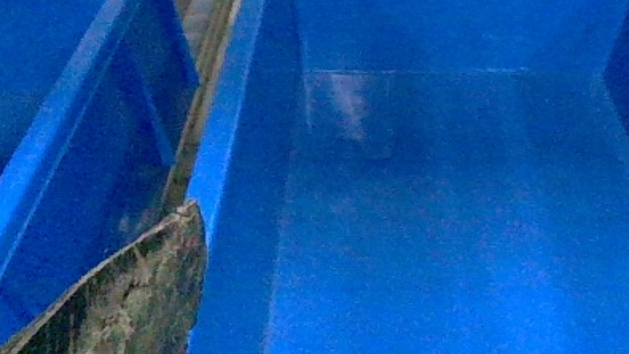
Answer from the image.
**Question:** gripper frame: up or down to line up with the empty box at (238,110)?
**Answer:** down

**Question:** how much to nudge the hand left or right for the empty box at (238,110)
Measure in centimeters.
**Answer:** 10.9 left

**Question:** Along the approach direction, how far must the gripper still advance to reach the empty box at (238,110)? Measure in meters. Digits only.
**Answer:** 0.247

